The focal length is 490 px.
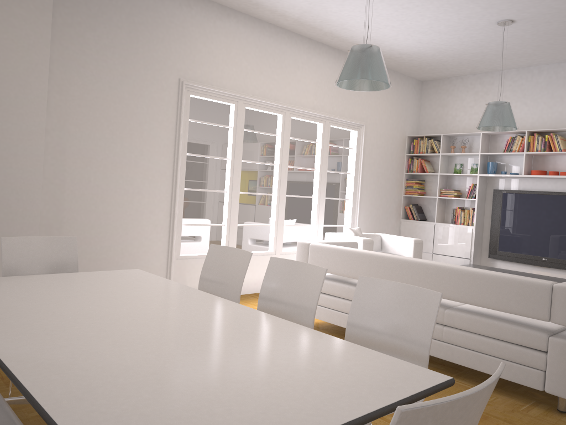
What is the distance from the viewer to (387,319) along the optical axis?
2.39m

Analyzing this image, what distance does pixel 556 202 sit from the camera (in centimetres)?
696

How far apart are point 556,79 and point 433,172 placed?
2.27 metres

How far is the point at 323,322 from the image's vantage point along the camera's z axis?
517 centimetres

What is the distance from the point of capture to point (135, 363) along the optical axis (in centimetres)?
165

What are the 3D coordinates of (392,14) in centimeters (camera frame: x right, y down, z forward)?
(128, -219, 574)

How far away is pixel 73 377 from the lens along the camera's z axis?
1.50 m

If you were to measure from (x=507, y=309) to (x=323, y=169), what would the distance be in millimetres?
4019

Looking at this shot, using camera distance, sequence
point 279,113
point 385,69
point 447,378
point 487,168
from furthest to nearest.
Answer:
point 487,168 > point 279,113 > point 385,69 > point 447,378

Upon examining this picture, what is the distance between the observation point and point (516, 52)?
6824mm

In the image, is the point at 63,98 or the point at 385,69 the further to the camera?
the point at 63,98

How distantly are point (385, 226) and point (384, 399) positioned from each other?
22.8ft

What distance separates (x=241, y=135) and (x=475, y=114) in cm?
421

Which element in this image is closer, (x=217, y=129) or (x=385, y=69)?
(x=385, y=69)

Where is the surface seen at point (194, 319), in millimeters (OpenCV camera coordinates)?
(-407, 538, 2251)

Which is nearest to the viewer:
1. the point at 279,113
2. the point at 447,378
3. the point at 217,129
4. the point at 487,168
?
the point at 447,378

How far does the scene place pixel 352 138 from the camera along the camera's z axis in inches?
301

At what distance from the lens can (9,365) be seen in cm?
156

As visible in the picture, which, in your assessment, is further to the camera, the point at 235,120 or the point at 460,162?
the point at 460,162

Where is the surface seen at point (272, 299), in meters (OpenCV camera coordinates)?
(-0.07, 0.59, 2.97)

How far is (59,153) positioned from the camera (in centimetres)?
465

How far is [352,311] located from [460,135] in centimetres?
627

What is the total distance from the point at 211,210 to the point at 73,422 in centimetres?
474
